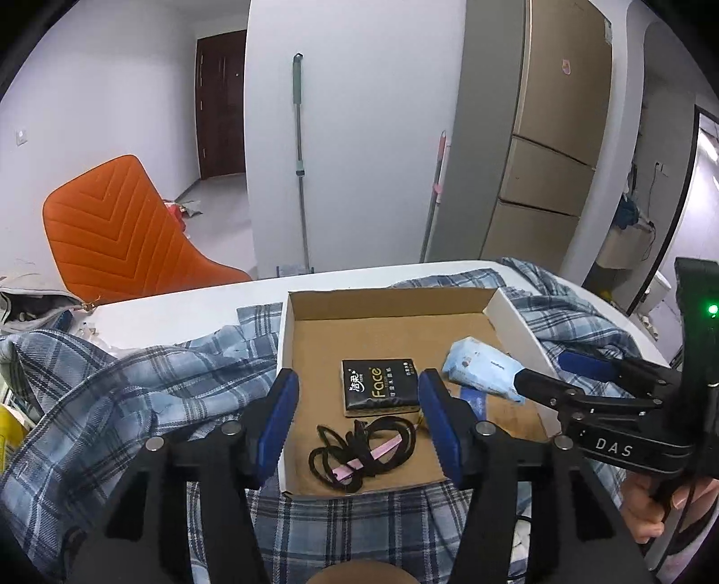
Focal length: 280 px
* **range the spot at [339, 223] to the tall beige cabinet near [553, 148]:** 104 cm.
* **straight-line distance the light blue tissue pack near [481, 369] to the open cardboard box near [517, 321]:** 8 cm.
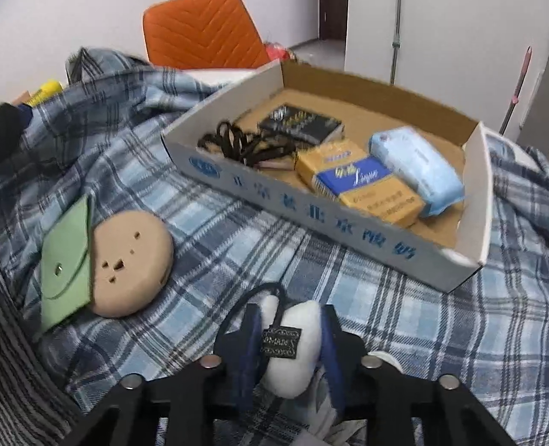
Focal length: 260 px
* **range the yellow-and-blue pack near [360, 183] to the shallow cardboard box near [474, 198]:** 9 cm.
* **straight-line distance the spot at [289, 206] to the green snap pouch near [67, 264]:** 16 cm.
